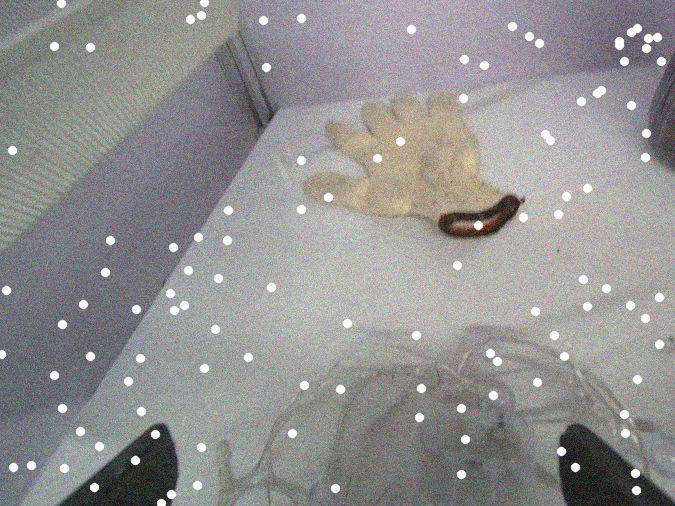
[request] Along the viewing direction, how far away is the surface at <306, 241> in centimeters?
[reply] Approximately 31.1 cm.
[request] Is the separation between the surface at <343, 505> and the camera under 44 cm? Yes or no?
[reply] Yes
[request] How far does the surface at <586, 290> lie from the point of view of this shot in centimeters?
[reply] Around 21.0 cm.
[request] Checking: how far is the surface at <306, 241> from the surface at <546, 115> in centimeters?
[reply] About 23.8 cm apart.
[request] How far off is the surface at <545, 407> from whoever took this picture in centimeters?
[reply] Close to 17.9 cm.
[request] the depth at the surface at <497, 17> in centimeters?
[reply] That's 36.5 cm.
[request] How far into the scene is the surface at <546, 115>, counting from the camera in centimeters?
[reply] About 32.0 cm.
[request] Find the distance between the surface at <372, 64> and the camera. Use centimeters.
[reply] Somewhere near 44.0 cm.
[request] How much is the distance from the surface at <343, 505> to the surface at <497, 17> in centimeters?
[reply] The distance is about 41.5 cm.
